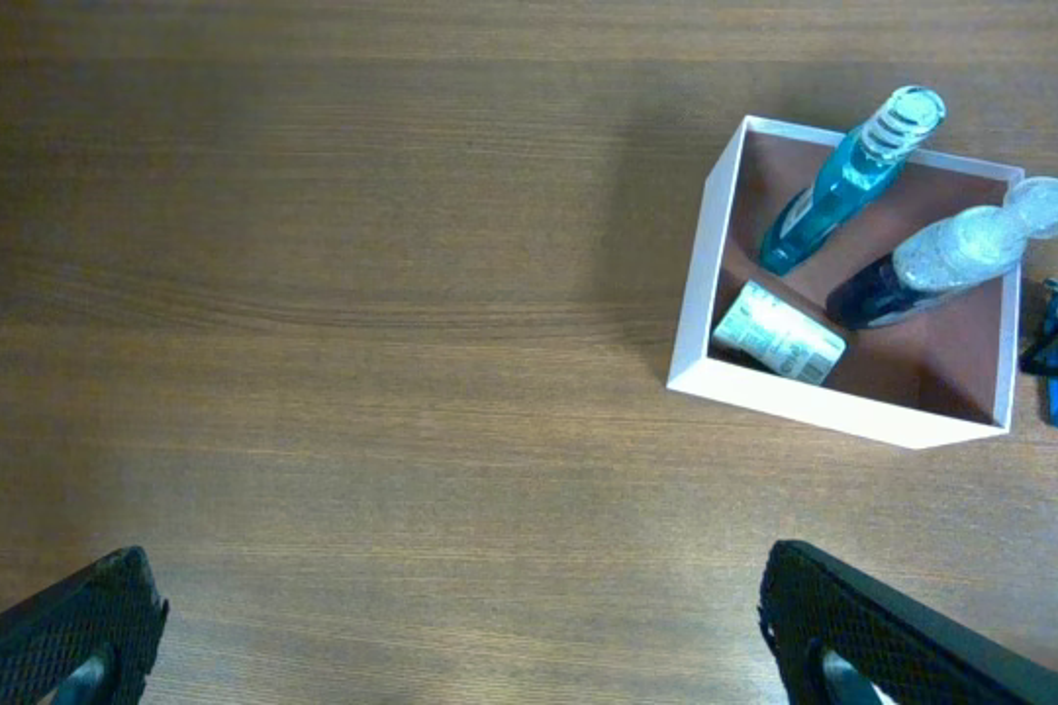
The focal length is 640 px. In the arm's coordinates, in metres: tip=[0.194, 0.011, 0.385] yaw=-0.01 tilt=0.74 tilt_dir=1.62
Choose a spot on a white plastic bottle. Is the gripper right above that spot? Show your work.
White plastic bottle: pixel (964, 251)
Where the gripper would land: (494, 548)
Error right in the picture ≈ 0.294 m
Error up in the picture ≈ 0.181 m
Picture right, in the arm's axes = (cos(yaw), sin(yaw)) = (cos(-0.01), sin(-0.01)) = (1.000, -0.010)
Picture up, in the arm's axes = (-sin(yaw), cos(yaw)) = (0.010, 1.000)
Move = error right × picture right + error up × picture up = 0.294 × (1.000, -0.010) + 0.181 × (0.010, 1.000) = (0.296, 0.178) m
Target = tip + move = (0.194, 0.011) + (0.296, 0.178) = (0.490, 0.189) m
Distance to move = √(0.296² + 0.178²) = 0.345 m
Lined up (within 0.02 m)? 0.345 ≥ 0.02, so no
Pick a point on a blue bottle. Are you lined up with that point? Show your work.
Blue bottle: pixel (861, 169)
Where the gripper would land: (494, 548)
Error right in the picture ≈ 0.233 m
Error up in the picture ≈ 0.233 m
Picture right, in the arm's axes = (cos(yaw), sin(yaw)) = (cos(-0.01), sin(-0.01)) = (1.000, -0.010)
Picture up, in the arm's axes = (-sin(yaw), cos(yaw)) = (0.010, 1.000)
Move = error right × picture right + error up × picture up = 0.233 × (1.000, -0.010) + 0.233 × (0.010, 1.000) = (0.235, 0.231) m
Target = tip + move = (0.194, 0.011) + (0.235, 0.231) = (0.429, 0.242) m
Distance to move = √(0.235² + 0.231²) = 0.330 m
Lined up (within 0.02 m)? 0.330 ≥ 0.02, so no
